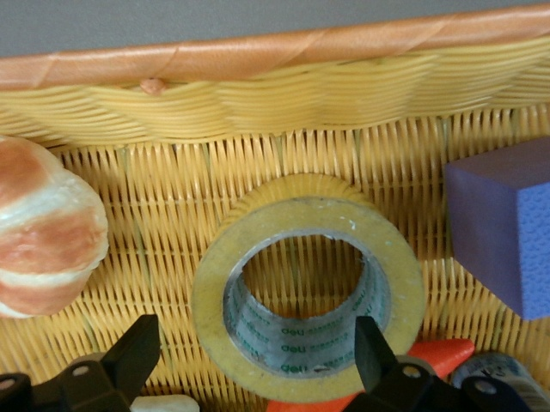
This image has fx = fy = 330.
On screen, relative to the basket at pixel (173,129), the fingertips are lower.
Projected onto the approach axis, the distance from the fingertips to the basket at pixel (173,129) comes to 1.4 centimeters.
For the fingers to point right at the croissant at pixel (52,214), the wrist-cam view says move up.
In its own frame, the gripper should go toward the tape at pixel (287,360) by 1.6 centimeters to the right and 2.1 centimeters down.
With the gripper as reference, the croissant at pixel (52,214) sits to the left.
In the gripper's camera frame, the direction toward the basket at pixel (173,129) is up.
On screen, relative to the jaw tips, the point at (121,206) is higher.
